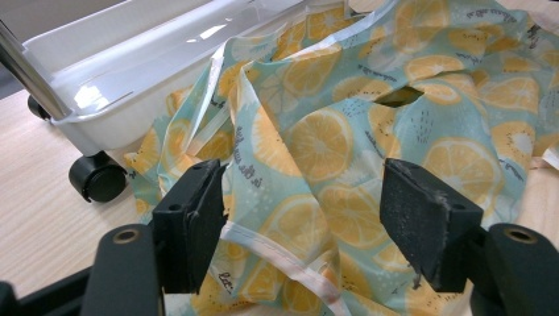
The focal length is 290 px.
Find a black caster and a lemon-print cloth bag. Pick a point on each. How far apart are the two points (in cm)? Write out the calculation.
Black caster: at (95, 177), depth ≈ 21.2 cm
Lemon-print cloth bag: at (328, 132), depth ≈ 17.7 cm
Gap in the image plane ≈ 17.1 cm
Depth gap = 21.2 − 17.7 = 3.5 cm
Straight-line distance = √(gap in the image plane² + depth gap²) = √(17.1² + 3.5²) = 17.5 cm
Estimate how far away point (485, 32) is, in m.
0.215
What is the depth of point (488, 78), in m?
0.229
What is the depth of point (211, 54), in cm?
22.3
